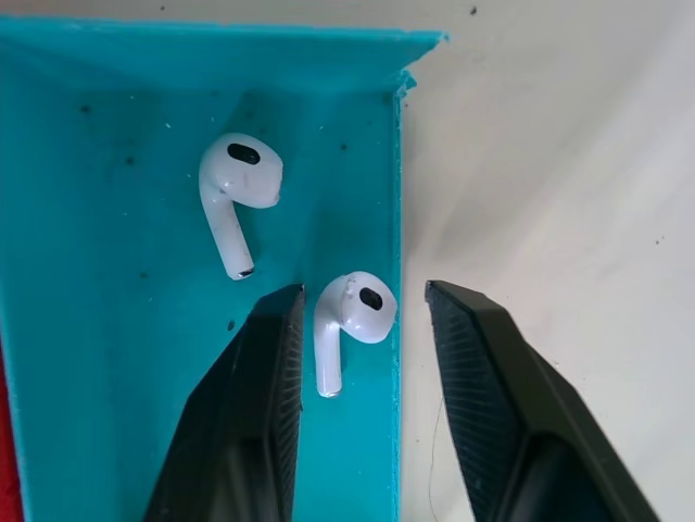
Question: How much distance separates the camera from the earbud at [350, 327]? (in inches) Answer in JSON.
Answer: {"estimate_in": 4.0}

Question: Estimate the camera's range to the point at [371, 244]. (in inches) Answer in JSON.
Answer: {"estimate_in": 4.7}

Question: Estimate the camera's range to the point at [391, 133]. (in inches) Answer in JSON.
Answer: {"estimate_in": 4.5}

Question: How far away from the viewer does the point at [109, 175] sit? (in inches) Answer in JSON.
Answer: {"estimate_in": 4.3}

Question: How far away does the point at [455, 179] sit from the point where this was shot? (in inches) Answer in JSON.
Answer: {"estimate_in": 4.8}

